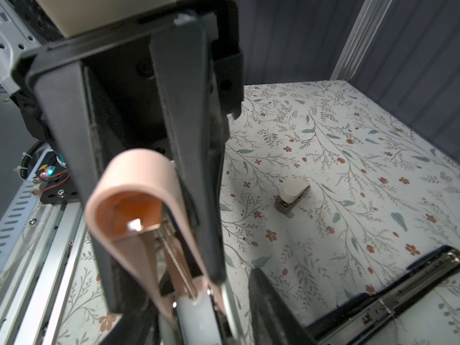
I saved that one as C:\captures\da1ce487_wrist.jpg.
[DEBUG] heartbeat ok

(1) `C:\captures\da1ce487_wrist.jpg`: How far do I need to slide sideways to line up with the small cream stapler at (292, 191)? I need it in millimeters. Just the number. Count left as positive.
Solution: -130
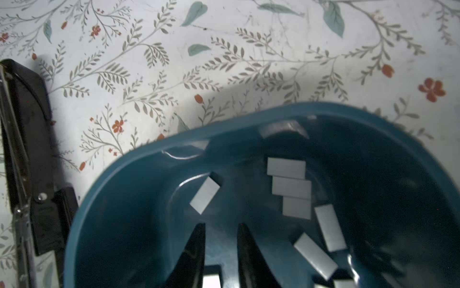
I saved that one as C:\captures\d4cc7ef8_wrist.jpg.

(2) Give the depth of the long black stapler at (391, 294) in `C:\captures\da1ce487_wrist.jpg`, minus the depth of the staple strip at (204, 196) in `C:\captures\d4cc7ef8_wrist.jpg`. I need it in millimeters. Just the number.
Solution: 92
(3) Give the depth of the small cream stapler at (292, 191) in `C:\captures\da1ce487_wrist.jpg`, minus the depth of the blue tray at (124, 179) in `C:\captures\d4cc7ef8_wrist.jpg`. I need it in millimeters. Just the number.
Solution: 205
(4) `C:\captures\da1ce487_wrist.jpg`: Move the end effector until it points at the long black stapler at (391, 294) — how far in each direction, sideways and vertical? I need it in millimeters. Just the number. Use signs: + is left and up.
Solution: [-209, -131]
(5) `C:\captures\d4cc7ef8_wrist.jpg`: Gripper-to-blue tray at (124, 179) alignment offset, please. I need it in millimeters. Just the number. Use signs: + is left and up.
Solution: [+52, +29]
